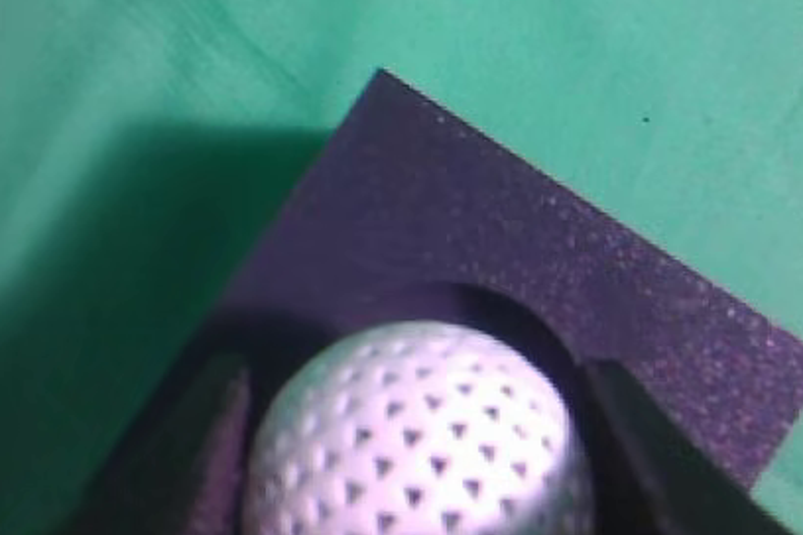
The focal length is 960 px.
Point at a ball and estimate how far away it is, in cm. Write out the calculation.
Location: (420, 494)
Endpoints: (245, 490), (591, 490)
Size in the image = 591 − 245 = 346 px
True size ≈ 3.6 cm
Depth = focal length × true size / size in the image = 960 × 3.6 / 346 = 10.0 cm
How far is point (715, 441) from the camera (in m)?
0.149
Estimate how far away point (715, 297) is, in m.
0.153
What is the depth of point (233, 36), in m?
0.262
